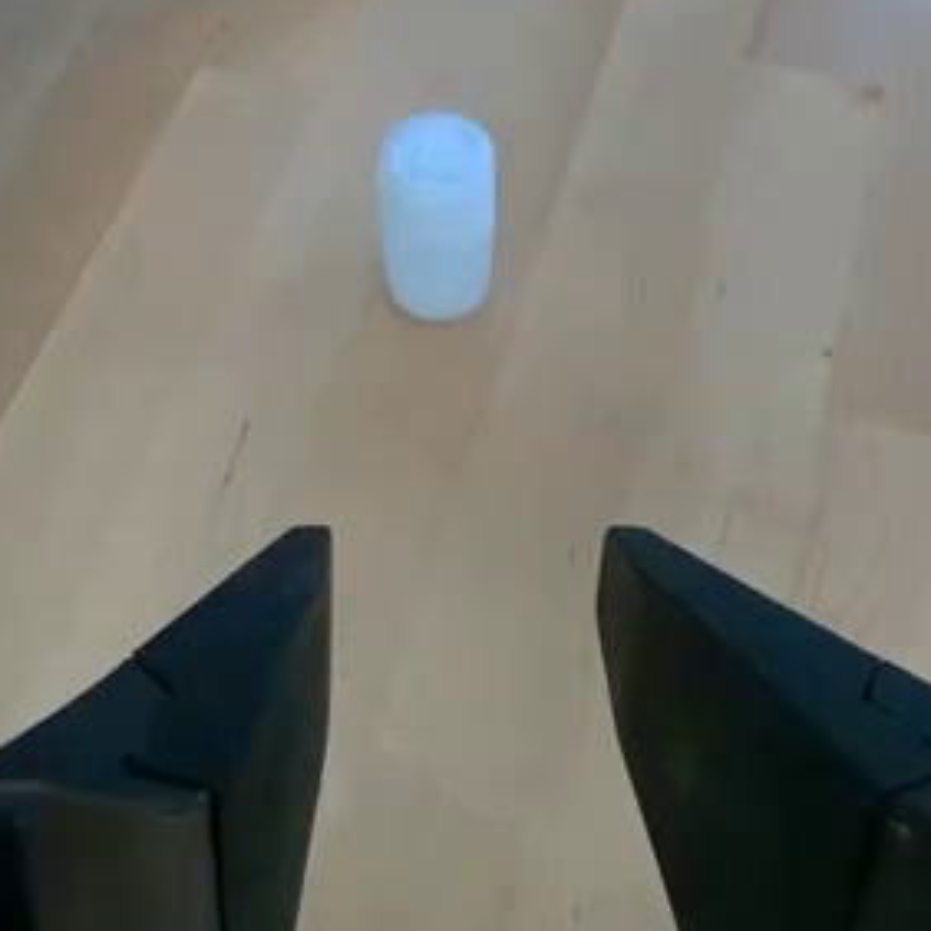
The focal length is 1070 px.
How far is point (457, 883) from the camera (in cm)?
26.3
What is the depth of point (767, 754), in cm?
7.0
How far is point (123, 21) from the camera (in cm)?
40.6
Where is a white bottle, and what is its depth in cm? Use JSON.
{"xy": [430, 212], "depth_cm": 29.2}
